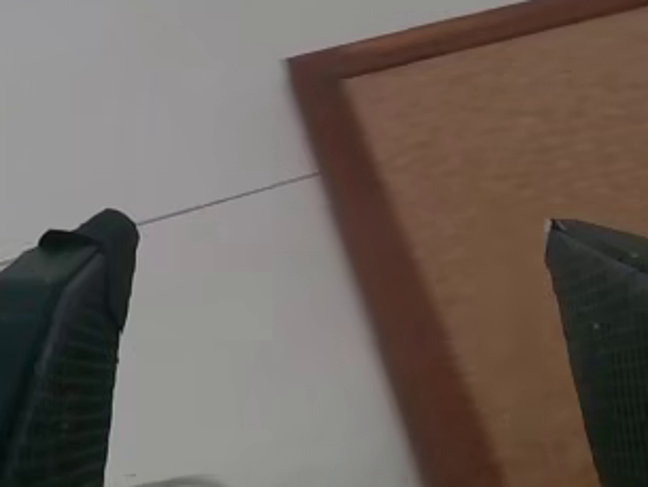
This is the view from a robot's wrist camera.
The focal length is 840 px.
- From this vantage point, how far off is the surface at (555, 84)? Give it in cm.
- 29.9 cm.
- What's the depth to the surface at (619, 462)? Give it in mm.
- 89 mm.
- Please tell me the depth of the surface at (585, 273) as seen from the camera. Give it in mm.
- 96 mm.
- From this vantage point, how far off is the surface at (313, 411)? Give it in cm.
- 23.3 cm.
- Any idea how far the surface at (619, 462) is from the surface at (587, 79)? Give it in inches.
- 9.2 in.
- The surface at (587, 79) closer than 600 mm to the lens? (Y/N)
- Y.
